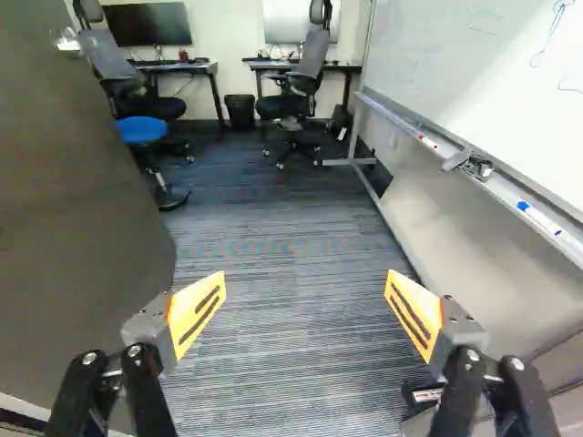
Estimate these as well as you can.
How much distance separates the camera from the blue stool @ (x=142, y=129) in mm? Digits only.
1301
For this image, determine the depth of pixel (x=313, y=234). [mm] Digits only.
1450
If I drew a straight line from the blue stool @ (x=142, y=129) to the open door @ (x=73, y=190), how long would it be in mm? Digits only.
953
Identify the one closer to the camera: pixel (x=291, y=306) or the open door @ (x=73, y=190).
open door @ (x=73, y=190)
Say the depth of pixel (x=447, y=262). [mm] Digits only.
1051
